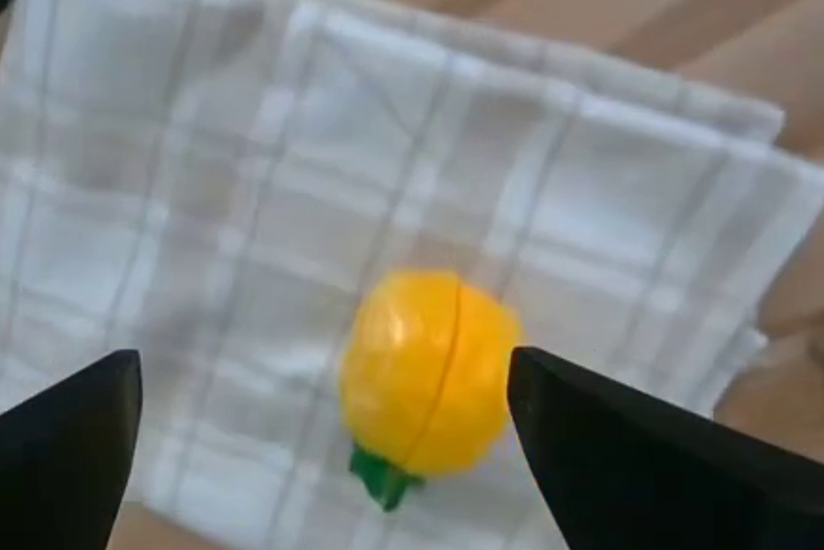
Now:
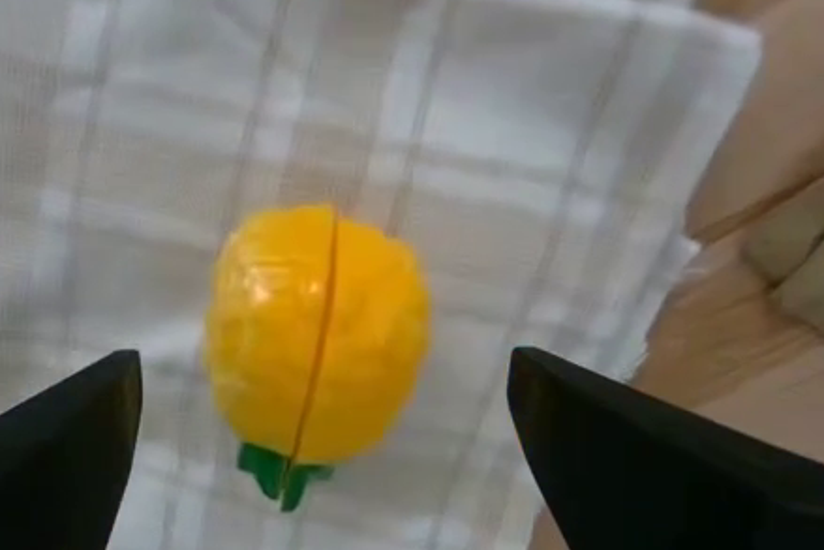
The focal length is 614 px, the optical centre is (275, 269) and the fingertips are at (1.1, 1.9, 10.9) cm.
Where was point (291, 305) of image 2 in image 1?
[421, 348]
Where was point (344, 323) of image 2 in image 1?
[461, 368]
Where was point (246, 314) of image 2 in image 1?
[384, 350]
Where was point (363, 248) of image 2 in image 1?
[479, 310]
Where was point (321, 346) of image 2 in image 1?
[442, 384]
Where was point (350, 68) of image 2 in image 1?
[479, 164]
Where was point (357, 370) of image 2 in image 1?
[466, 407]
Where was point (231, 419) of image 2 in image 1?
[358, 431]
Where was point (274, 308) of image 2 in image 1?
[407, 349]
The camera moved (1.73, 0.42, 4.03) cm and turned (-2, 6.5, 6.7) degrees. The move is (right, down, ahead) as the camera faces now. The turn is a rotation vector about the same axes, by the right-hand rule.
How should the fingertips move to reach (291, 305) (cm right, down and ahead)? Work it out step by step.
In image 1: (421, 348)
Lens distortion: small
Without the rotation = (421, 348) rotated by (2, -6.5, -6.7) degrees = (356, 312)
Disparity in x = 356 - 291 = 65 px
Pixels from centre = 356 - 275 = 81 px
Depth = (focal length * move right - pixels from centre * move ahead) / disparity = (614 * 1.73 - 81 * 4.03) / 65 = (1062.22 - 326.43) / 65 = 735.79 / 65 = 11.3 cm
Right of the camera = (x - centre x) * depth / focal length = (291 - 275) * 11.3 / 614 = 0.3 cm
Down from the camera = (y - centre y) * depth / focal length = (305 - 269) * 11.3 / 614 = 0.7 cm
Offset = (right, down, depth) - fingertips = (0.3, 0.7, 11.3) - (1.1, 1.9, 10.9) = (-0.8, -1.2, 0.4) cm
Between the fingers? maybe
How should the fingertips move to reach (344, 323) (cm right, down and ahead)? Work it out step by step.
In image 1: (461, 368)
Lens distortion: small
Without the rotation = (461, 368) rotated by (2, -6.5, -6.7) degrees = (395, 326)
Disparity in x = 395 - 344 = 51 px
Pixels from centre = 395 - 275 = 120 px
Depth = (focal length * move right - pixels from centre * move ahead) / disparity = (614 * 1.73 - 120 * 4.03) / 51 = (1062.22 - 483.6) / 51 = 578.62 / 51 = 11.3 cm
Right of the camera = (x - centre x) * depth / focal length = (344 - 275) * 11.3 / 614 = 1.3 cm
Down from the camera = (y - centre y) * depth / focal length = (323 - 269) * 11.3 / 614 = 1.0 cm
Offset = (right, down, depth) - fingertips = (1.3, 1.0, 11.3) - (1.1, 1.9, 10.9) = (0.2, -0.9, 0.4) cm
Between the fingers? maybe
